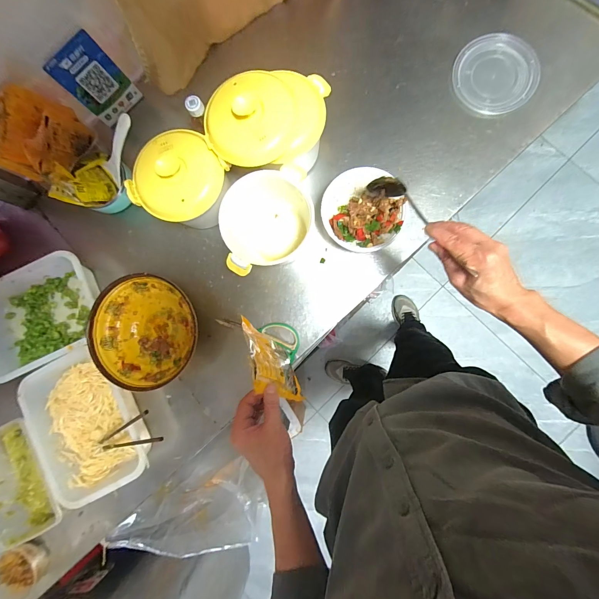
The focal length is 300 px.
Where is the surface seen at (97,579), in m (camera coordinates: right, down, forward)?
(-0.464, 0.643, 0.719)

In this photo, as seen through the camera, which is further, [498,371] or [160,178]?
[498,371]

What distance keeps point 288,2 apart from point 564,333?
0.872m

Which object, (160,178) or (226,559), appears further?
(226,559)

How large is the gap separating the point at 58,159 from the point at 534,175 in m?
1.744

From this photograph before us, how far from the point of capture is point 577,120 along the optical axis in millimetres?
1308

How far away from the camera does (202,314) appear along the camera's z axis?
2.229ft

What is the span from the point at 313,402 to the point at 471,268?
1.147 meters

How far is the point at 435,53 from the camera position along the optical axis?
2.104 feet

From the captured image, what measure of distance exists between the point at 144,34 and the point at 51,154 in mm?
304

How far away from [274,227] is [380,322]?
2.909 feet

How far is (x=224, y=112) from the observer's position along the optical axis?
1.687ft

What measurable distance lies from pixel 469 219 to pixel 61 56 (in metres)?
1.462

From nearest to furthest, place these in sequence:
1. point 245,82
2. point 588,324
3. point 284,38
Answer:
point 245,82 < point 284,38 < point 588,324

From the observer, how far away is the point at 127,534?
2.304 ft

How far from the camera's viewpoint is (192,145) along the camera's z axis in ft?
1.768

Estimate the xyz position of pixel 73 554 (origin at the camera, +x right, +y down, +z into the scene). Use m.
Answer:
(-0.530, 0.598, 0.734)

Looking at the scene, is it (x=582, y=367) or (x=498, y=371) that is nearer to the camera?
(x=582, y=367)

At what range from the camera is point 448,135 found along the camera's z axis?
628 millimetres

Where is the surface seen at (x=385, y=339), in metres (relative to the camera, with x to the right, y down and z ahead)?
(0.391, 0.177, 1.346)

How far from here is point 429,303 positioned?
4.463ft

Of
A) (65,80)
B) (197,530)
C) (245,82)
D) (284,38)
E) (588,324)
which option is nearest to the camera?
(245,82)

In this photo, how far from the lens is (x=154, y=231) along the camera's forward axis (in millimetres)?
682
